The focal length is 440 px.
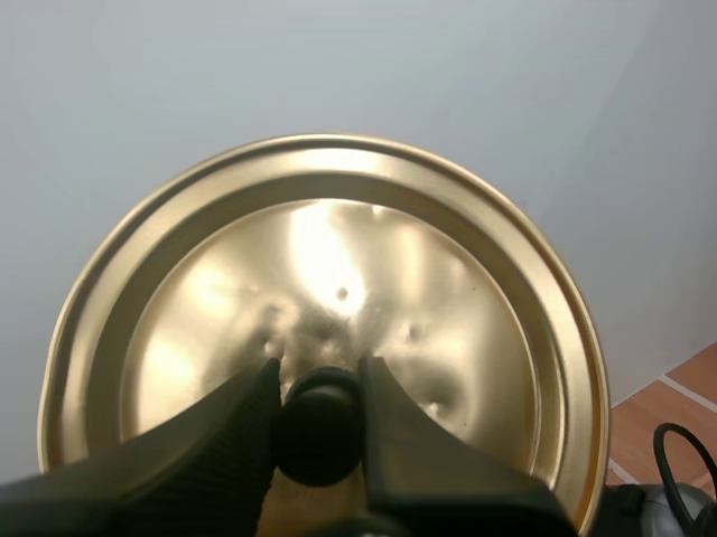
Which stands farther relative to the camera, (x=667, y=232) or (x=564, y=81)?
(x=667, y=232)

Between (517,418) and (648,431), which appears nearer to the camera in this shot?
(517,418)

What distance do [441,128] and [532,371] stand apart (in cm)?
34.8

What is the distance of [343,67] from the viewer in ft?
1.296

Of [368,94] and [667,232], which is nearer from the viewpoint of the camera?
[368,94]

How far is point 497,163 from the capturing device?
473mm

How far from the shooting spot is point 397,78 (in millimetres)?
412

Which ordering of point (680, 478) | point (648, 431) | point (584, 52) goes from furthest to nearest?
point (648, 431), point (680, 478), point (584, 52)

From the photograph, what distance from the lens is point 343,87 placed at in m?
0.401

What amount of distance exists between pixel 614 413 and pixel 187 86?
0.699 meters

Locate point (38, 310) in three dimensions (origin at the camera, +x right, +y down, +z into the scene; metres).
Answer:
(-0.290, 0.038, 0.381)

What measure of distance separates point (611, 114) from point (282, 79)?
0.371m

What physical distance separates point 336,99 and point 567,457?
355 millimetres

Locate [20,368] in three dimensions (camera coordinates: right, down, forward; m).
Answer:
(-0.314, 0.092, 0.391)

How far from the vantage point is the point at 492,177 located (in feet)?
1.562

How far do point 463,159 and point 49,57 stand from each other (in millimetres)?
370

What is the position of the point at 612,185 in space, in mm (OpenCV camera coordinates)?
(301, -101, 529)

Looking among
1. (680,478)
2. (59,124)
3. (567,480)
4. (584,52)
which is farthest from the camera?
(680,478)

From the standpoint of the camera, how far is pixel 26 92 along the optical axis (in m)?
0.332

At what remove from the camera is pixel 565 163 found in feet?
1.635

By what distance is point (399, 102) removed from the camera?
420 mm

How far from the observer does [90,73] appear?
340mm

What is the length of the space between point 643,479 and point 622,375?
0.478ft
